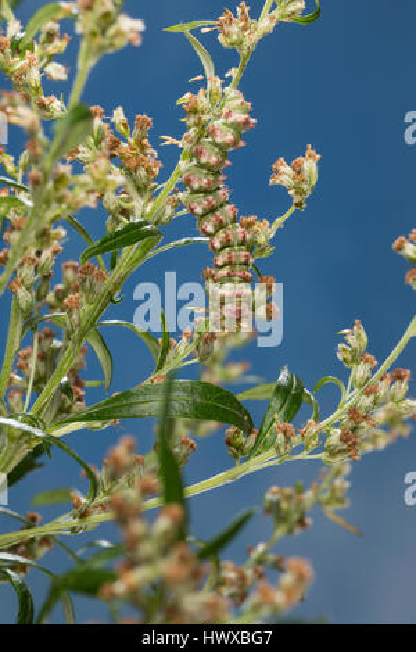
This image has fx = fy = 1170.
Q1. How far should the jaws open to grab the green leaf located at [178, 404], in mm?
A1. 4 millimetres

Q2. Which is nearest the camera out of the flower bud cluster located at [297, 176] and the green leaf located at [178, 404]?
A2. the green leaf

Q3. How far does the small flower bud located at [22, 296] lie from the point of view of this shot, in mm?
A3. 154 millimetres

